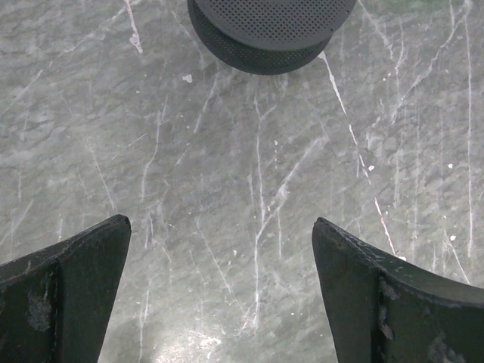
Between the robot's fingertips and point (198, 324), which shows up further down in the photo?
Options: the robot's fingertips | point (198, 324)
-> point (198, 324)
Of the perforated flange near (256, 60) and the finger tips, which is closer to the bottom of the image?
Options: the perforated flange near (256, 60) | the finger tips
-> the finger tips
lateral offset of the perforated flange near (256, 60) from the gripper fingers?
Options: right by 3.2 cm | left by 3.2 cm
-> right by 3.2 cm
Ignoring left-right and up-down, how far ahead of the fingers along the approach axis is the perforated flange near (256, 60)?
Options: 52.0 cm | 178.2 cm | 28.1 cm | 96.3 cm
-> 28.1 cm
